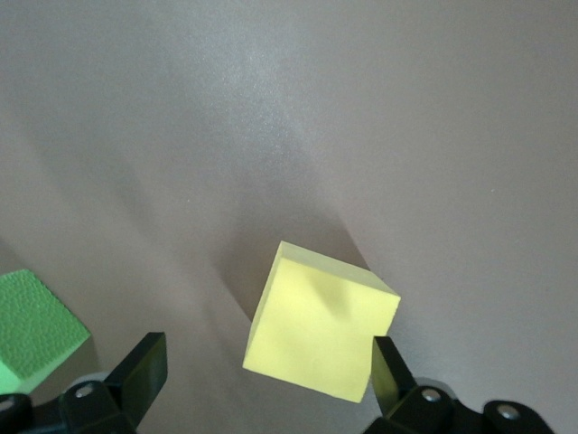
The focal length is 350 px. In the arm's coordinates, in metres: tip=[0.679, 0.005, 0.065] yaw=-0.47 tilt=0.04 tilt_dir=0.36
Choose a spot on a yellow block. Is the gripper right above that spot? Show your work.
Yellow block: at (321, 330)
Going straight down, the gripper lands at: (270, 344)
Offset right in the image ≈ 0.025 m
Offset up in the image ≈ 0.007 m
Image right, in the arm's axes = (cos(yaw), sin(yaw)) = (cos(-0.47), sin(-0.47)) = (0.892, -0.453)
Image up, in the arm's axes = (-sin(yaw), cos(yaw)) = (0.453, 0.892)
Move = offset right × image right + offset up × image up = 0.025 × (0.892, -0.453) + 0.007 × (0.453, 0.892) = (0.025, -0.005) m
Goal = tip + move = (0.679, 0.005) + (0.025, -0.005) = (0.704, 0.000) m
Distance to move = √(0.025² + (-0.005)²) = 0.025 m
Lined up (within 0.02 m)? 0.025 ≥ 0.02, so no
